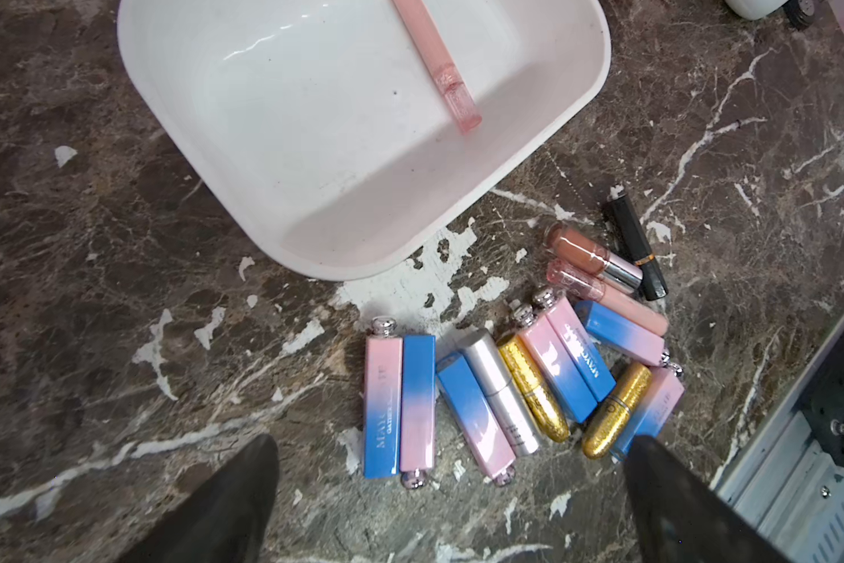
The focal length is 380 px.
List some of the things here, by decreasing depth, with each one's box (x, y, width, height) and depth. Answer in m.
pink lip gloss tube: [610, 367, 74, 93], 0.282 m
pink lip gloss tube: [574, 301, 92, 66], 0.281 m
pink lip gloss tube: [547, 259, 121, 78], 0.274 m
gold glitter lipstick: [582, 362, 69, 97], 0.265 m
pink lip gloss tube: [532, 286, 85, 117], 0.262 m
pink lip gloss tube: [512, 304, 86, 120], 0.253 m
gold glitter lipstick: [497, 333, 73, 110], 0.249 m
silver lipstick tube: [460, 330, 81, 126], 0.237 m
pink lip gloss tube: [437, 352, 78, 135], 0.230 m
pink lip gloss tube: [364, 317, 38, 162], 0.217 m
pink lip gloss tube: [399, 335, 36, 154], 0.215 m

